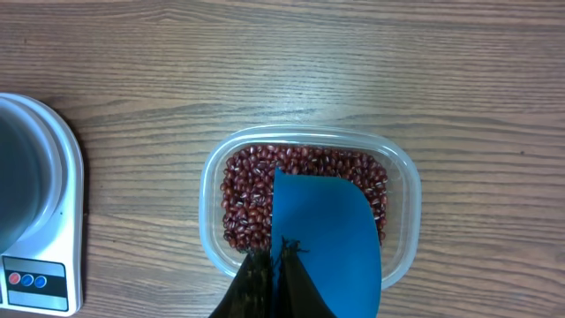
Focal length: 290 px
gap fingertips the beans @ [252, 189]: 139 millimetres
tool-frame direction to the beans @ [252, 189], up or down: down
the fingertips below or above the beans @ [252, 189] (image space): below
